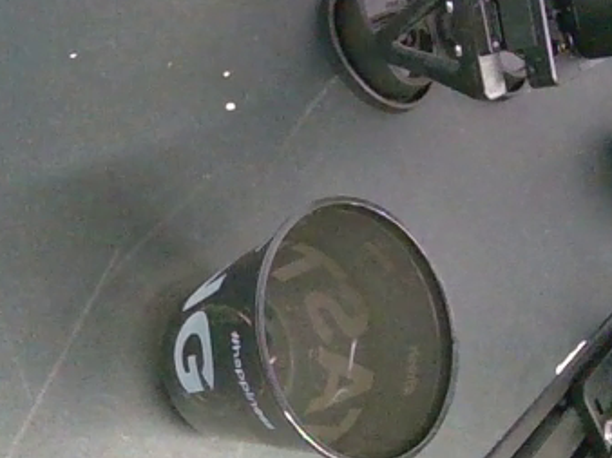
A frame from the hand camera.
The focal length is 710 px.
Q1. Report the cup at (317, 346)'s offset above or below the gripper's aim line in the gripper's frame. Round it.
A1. down 13 centimetres

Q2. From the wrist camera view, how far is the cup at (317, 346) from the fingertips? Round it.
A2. about 21 centimetres

